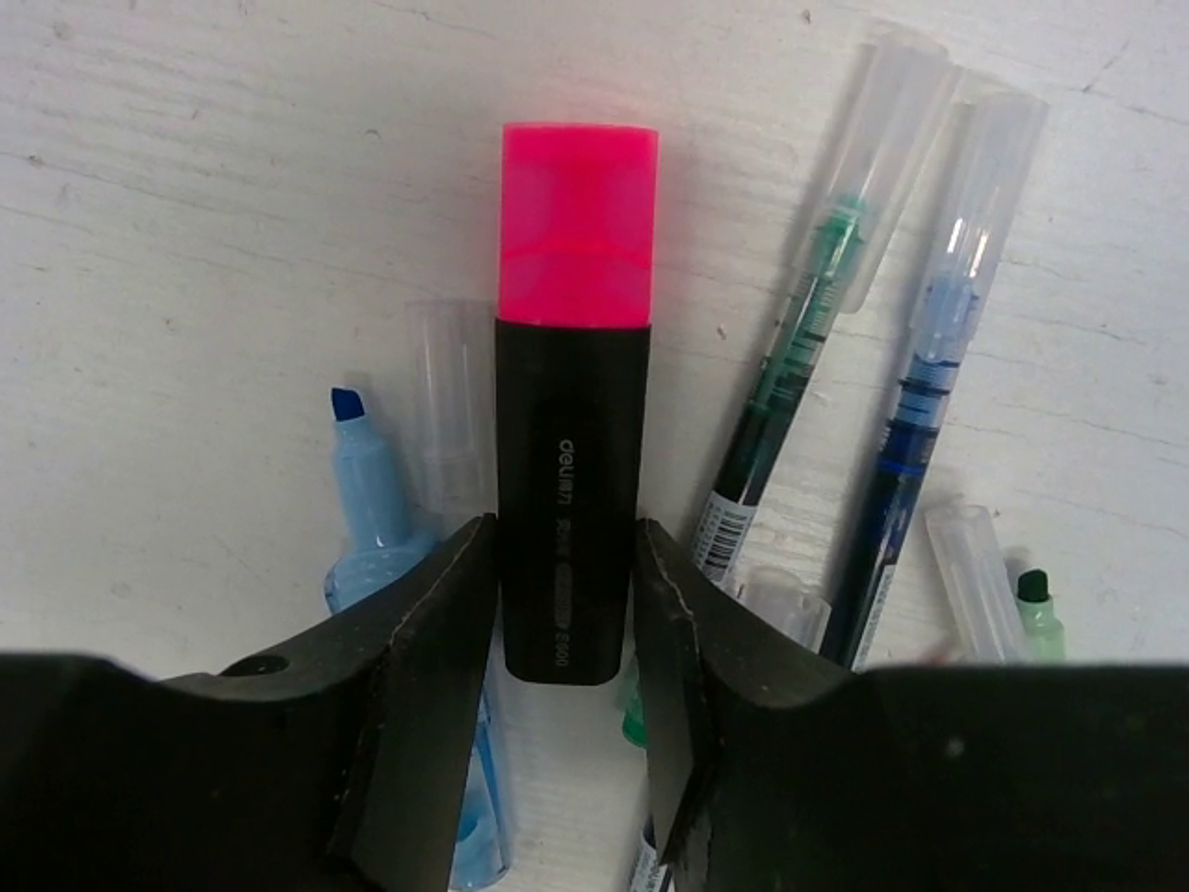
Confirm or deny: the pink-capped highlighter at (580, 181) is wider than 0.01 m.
Yes.
